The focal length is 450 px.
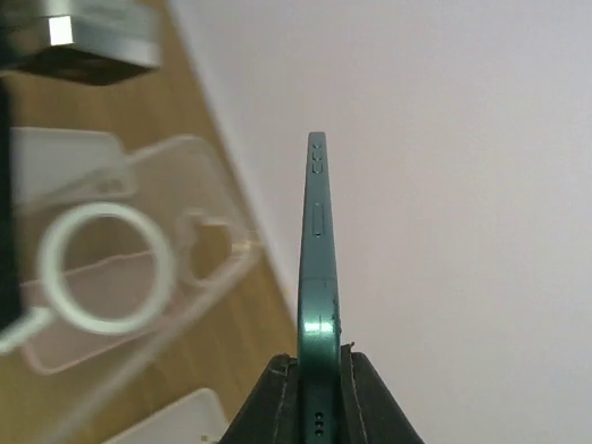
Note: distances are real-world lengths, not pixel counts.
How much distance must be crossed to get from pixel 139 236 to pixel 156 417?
0.587 ft

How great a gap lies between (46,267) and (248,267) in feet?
1.365

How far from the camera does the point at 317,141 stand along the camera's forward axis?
14.5 centimetres

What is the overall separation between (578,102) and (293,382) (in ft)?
1.541

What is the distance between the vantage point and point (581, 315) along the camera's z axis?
43.5 cm

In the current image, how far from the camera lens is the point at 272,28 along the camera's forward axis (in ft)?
2.068

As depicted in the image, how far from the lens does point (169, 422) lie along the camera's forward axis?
0.403 meters

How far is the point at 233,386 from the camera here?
47.9cm

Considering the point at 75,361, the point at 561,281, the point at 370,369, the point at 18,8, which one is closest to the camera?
the point at 370,369

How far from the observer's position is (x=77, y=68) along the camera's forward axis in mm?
174

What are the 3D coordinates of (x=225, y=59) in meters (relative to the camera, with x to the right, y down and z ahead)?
(-0.107, -0.248, 0.684)

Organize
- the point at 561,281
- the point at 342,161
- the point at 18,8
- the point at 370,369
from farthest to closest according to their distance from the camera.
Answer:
the point at 342,161, the point at 561,281, the point at 18,8, the point at 370,369

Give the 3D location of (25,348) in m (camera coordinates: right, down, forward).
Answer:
(-0.206, 0.096, 0.345)

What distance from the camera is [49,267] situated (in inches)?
6.62

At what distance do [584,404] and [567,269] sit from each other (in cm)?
14.1

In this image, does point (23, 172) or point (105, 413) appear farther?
point (23, 172)

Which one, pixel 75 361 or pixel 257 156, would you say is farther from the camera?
pixel 257 156

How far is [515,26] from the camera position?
1.483ft

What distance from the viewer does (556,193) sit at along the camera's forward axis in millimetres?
441

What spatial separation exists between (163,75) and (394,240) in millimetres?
385

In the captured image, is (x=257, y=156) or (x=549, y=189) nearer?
(x=549, y=189)

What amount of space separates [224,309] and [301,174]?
21.5cm

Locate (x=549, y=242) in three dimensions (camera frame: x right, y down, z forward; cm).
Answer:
(26.3, 2.1, 44.8)
